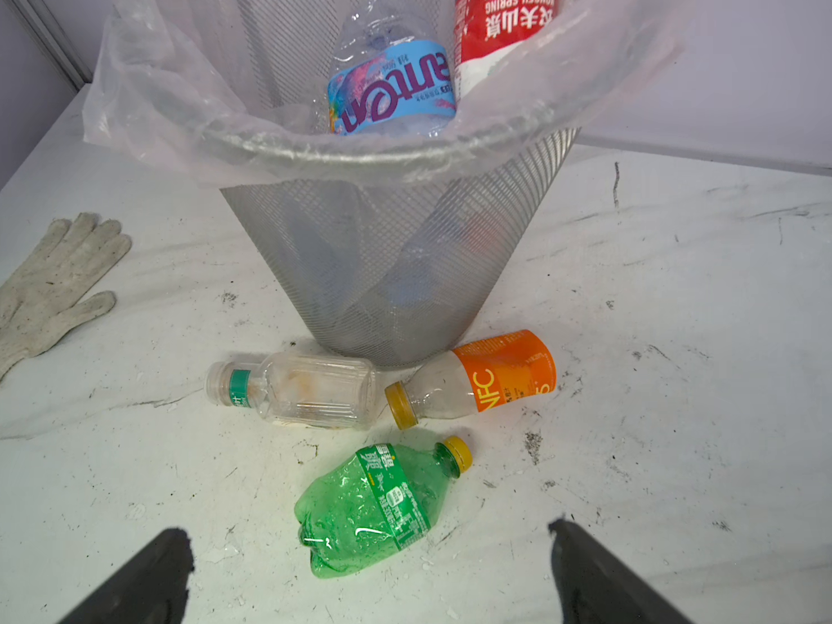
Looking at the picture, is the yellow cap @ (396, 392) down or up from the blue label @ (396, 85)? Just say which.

down

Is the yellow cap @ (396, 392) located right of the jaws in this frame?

yes

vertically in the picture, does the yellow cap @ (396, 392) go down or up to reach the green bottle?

down

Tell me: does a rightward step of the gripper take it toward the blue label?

yes

